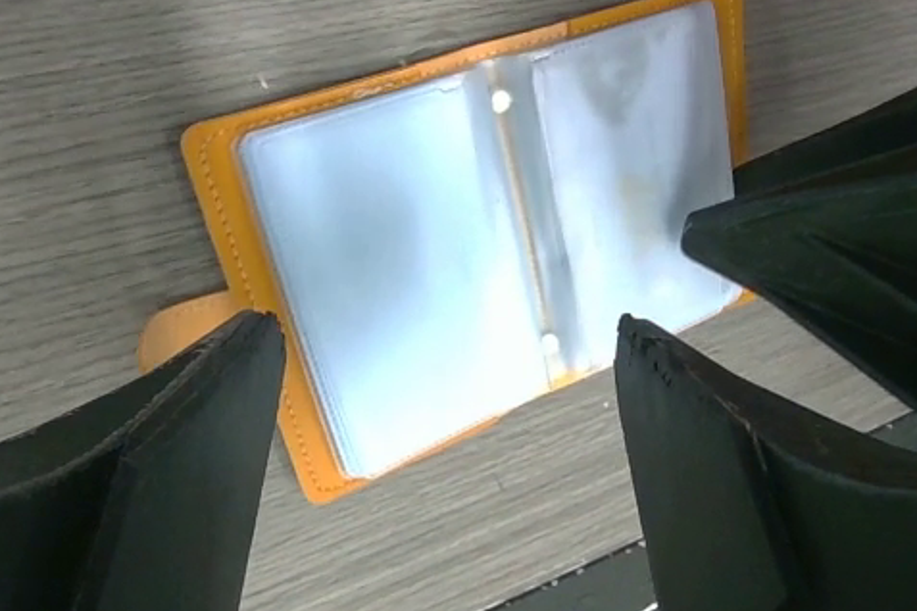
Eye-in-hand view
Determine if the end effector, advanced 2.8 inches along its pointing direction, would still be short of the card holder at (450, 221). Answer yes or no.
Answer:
No
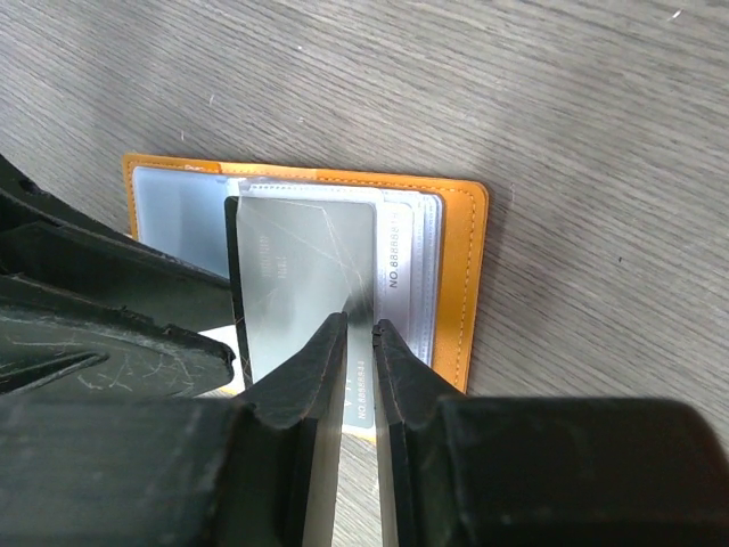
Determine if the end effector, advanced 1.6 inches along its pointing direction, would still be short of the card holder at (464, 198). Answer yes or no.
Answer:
No
